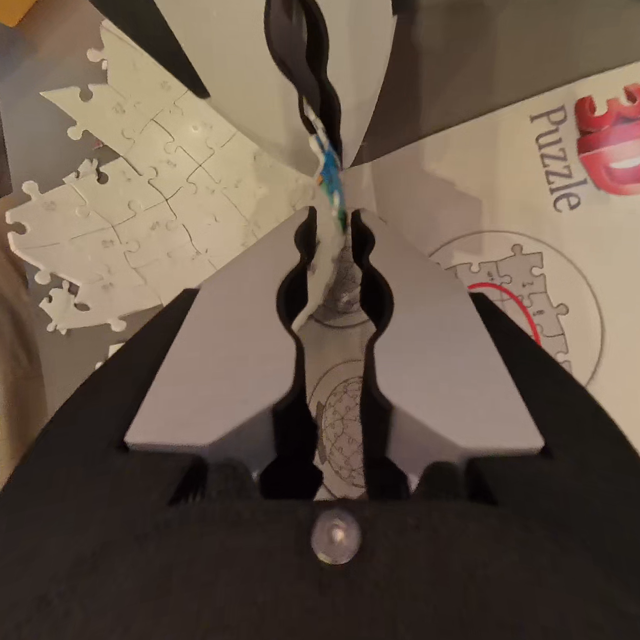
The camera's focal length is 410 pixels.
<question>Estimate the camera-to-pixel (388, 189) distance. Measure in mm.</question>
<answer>The camera is 164 mm from pixel (388, 189).</answer>
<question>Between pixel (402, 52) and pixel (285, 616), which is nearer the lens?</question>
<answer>That would be pixel (285, 616).</answer>
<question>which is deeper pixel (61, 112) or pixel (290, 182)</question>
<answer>I'd go with pixel (61, 112).</answer>
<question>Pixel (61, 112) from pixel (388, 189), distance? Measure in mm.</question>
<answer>~308 mm</answer>
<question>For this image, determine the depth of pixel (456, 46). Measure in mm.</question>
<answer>The depth is 150 mm.</answer>
